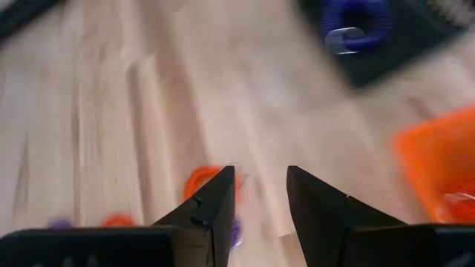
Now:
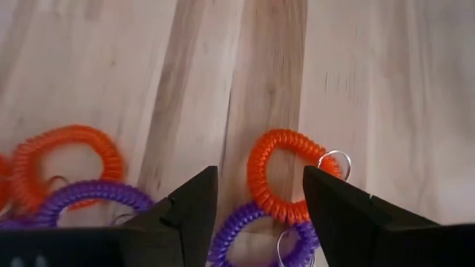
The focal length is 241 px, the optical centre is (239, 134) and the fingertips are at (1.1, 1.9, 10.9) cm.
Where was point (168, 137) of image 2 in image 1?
[150, 200]
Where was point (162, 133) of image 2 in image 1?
[147, 199]
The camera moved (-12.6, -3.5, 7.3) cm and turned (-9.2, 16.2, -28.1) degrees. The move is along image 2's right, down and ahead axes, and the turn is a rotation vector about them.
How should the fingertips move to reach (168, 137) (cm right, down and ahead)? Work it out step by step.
Match in image 1: (150, 200)
Lens distortion: small
Without the rotation = (150, 200) rotated by (9.2, -16.2, 28.1) degrees = (50, 94)
Parallax in x = 50 - 168 = -118 px
Pixels from centre = 50 - 239 = -189 px
Depth = (focal length * move right - pixels from centre * move ahead) / parallax = (241 * (-12.6) - (-189) * 7.3) / (-118) = (-3036.6 - (-1379.7)) / (-118) = -1656.9 / (-118) = 14.0 cm
Right of the camera = (x - centre x) * depth / focal length = (168 - 239) * 14.0 / 241 = -4.1 cm
Down from the camera = (y - centre y) * depth / focal length = (137 - 134) * 14.0 / 241 = 0.2 cm
From the fingertips = (right, down, depth) - fingertips = (-4.1, 0.2, 14.0) - (1.1, 1.9, 10.9) = (-5.2, -1.7, 3.1) cm
Would closing now pinch that exact spot? no
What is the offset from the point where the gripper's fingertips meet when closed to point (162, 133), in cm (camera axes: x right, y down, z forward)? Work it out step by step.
Match in image 1: (147, 199)
Lens distortion: small
Without the rotation = (147, 199) rotated by (9.2, -16.2, 28.1) degrees = (47, 91)
Parallax in x = 47 - 162 = -115 px
Pixels from centre = 47 - 239 = -192 px
Depth = (focal length * move right - pixels from centre * move ahead) / parallax = (241 * (-12.6) - (-192) * 7.3) / (-115) = (-3036.6 - (-1401.6)) / (-115) = -1635 / (-115) = 14.2 cm
Right of the camera = (x - centre x) * depth / focal length = (162 - 239) * 14.2 / 241 = -4.5 cm
Down from the camera = (y - centre y) * depth / focal length = (133 - 134) * 14.2 / 241 = -0.1 cm
From the fingertips = (right, down, depth) - fingertips = (-4.5, -0.1, 14.2) - (1.1, 1.9, 10.9) = (-5.6, -2.0, 3.3) cm
Would closing now pinch that exact spot? no
